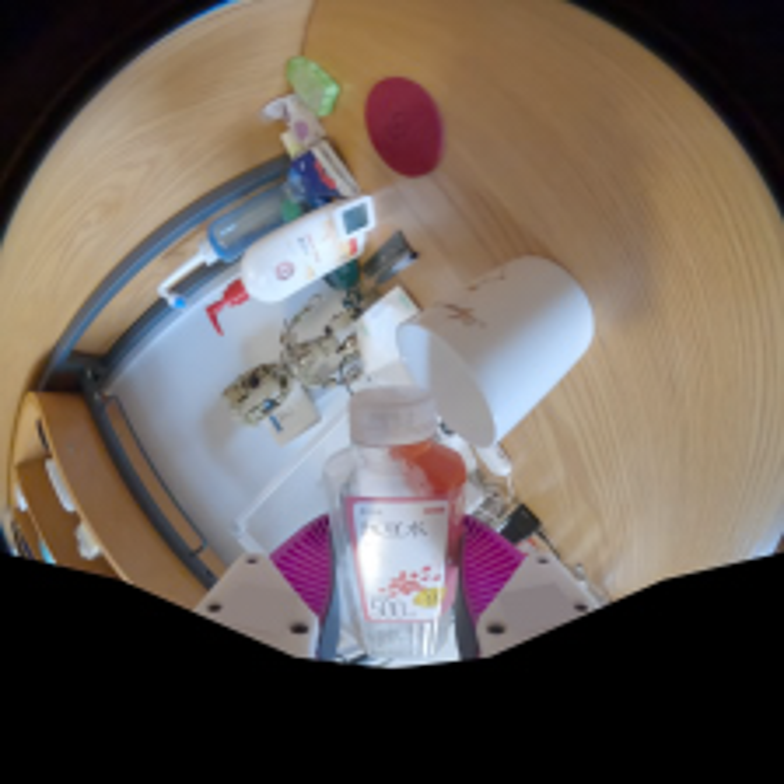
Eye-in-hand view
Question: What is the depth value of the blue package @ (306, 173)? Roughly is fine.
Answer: 26 centimeters.

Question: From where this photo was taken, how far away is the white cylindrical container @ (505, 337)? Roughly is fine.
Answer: 12 centimeters.

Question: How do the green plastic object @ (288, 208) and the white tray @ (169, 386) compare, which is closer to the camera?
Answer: The green plastic object.

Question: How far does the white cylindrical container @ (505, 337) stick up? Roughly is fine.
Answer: 9 centimeters.

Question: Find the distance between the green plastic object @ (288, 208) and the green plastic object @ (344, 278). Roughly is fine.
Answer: 14 centimeters.

